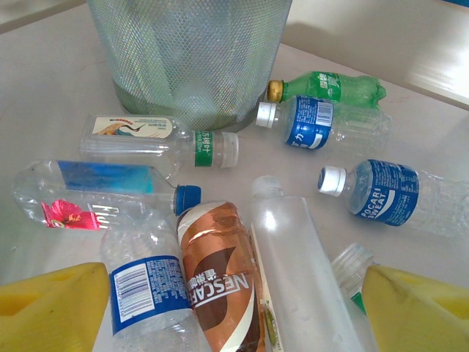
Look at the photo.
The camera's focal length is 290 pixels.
1. What lateral offset separates the bin at (190, 51) from the gripper's fingertips?
Left: 4.4 cm.
2. Q: in the end effector's frame, how should the end effector translate to align with the brown Nescafe bottle at (220, 282)?
Left: 1.1 cm and down: 8.9 cm.
3. Forward distance along the gripper's pointing direction, fingertips to the bin at (190, 51)?
22.7 cm.
4. How far is the brown Nescafe bottle at (220, 282) in front of your fingers, counting only the gripper's forward direction?
8.1 cm.
5. Determine the vertical component, in the gripper camera image, of the bin at (190, 51)'s offset from the gripper's pointing line.
Up: 5.5 cm.
